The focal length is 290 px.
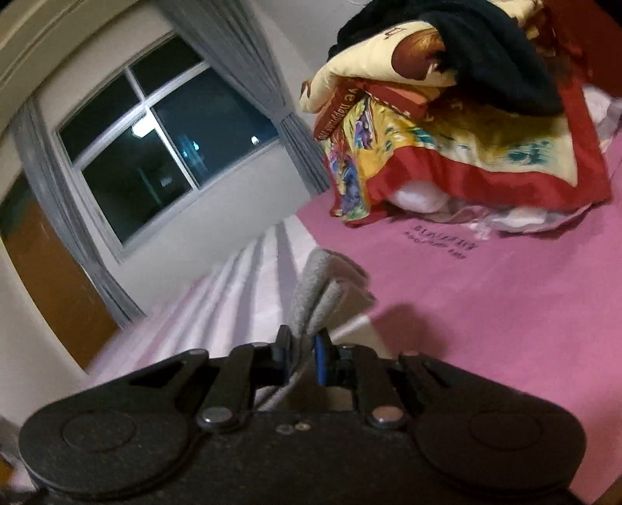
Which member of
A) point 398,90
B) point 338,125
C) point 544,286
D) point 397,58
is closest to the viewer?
point 544,286

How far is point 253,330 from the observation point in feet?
1.52

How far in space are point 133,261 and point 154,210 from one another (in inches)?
17.51

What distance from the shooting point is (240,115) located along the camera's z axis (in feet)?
6.43

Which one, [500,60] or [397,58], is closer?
[500,60]

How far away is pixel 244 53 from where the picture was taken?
1.71 meters

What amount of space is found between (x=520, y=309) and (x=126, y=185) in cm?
249.4

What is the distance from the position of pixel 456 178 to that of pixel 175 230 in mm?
2066

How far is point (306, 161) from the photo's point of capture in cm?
195.7

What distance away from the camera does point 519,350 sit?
0.538 ft

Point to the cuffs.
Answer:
(317, 291)

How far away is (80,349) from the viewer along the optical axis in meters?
2.09

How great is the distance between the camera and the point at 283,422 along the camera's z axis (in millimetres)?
56

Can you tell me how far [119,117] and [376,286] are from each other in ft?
8.22

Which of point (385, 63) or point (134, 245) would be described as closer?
point (385, 63)

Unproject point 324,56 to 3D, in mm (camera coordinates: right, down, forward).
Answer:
(138, -1367, 1524)

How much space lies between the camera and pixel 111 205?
1976 mm

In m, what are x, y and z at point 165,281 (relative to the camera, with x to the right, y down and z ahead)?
(-1.082, 0.117, 2.109)
